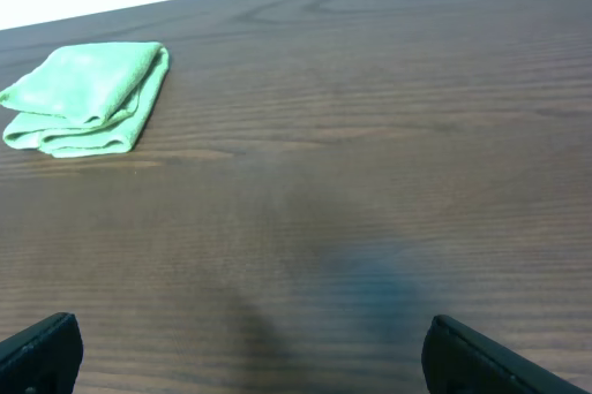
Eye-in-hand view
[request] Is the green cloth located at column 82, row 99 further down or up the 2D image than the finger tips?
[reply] up
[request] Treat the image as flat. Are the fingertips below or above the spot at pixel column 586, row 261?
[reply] below
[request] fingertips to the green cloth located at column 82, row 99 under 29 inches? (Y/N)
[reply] Y
